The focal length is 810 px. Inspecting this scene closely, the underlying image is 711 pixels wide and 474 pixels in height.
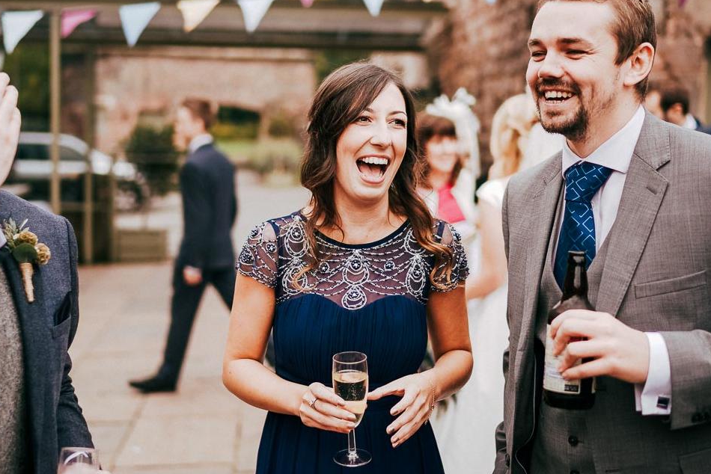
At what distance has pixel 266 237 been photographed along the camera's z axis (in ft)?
7.73

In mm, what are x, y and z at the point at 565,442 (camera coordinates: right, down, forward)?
(499, 490, 1990)

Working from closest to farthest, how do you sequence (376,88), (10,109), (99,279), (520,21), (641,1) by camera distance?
(10,109), (641,1), (376,88), (520,21), (99,279)

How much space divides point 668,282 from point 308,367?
39.1 inches

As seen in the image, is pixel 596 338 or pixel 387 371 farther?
pixel 387 371

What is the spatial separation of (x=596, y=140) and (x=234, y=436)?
3797mm

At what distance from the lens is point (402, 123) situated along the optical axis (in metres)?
2.42

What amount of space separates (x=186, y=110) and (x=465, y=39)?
15.9ft

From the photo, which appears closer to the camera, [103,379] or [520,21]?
[103,379]

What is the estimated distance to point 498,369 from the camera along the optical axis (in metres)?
3.45

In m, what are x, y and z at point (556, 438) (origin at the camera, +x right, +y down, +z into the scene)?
(0.48, 0.49, 2.01)

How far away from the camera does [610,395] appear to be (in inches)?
75.2

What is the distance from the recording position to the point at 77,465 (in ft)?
5.71

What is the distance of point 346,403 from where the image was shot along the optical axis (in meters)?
2.08

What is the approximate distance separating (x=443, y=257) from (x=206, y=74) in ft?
50.0

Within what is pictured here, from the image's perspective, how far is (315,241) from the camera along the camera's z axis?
238 cm

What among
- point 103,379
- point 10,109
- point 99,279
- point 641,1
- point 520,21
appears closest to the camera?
point 10,109

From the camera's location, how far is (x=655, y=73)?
22.1 feet

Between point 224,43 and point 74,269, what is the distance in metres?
10.3

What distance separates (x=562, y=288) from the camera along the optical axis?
6.60 ft

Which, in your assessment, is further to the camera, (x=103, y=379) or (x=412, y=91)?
(x=103, y=379)

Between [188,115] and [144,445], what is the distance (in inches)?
110

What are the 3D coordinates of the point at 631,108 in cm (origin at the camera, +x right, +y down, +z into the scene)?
(68, -32, 203)
